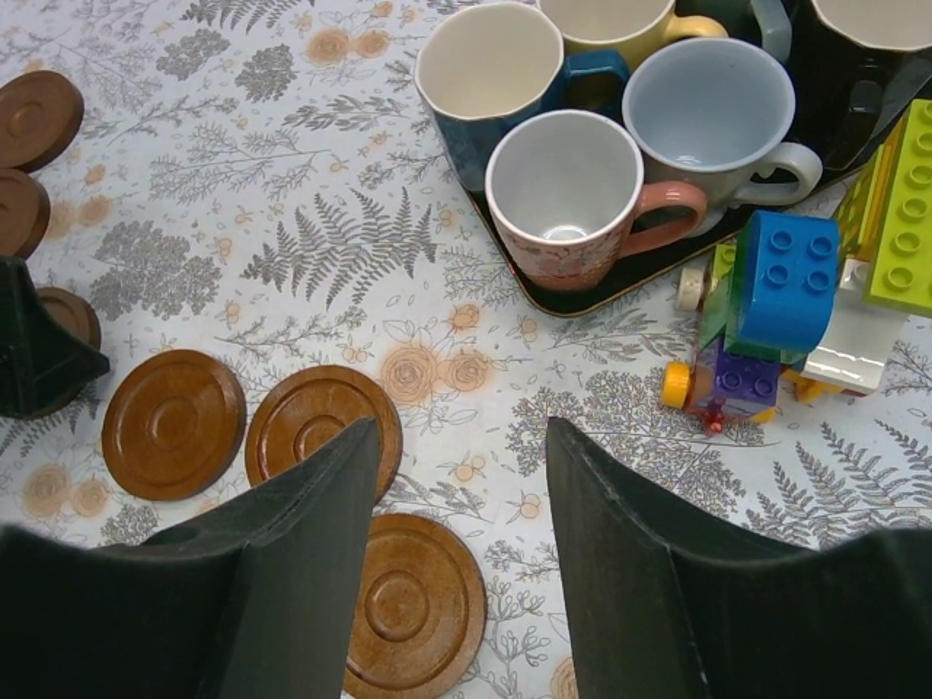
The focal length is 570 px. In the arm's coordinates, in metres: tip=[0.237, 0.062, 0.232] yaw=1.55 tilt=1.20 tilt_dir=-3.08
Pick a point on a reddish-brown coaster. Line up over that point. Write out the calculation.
Reddish-brown coaster: at (176, 414)
Where the gripper would land: (535, 496)
Offset right in the image ≈ -0.257 m
Offset up in the image ≈ 0.059 m
Image right, in the arm's axes = (cos(yaw), sin(yaw)) = (cos(1.55), sin(1.55)) = (0.021, 1.000)
Image up, in the arm's axes = (-sin(yaw), cos(yaw)) = (-1.000, 0.021)
Move = offset right * image right + offset up * image up = -0.257 * (0.021, 1.000) + 0.059 * (-1.000, 0.021) = (-0.064, -0.256) m
New position = tip + move = (0.237, 0.062) + (-0.064, -0.256) = (0.173, -0.194) m
Length of the move = sqrt((-0.064)^2 + (-0.256)^2) = 0.264 m
Lined up already (within 0.02 m)? 0.264 >= 0.02, so no
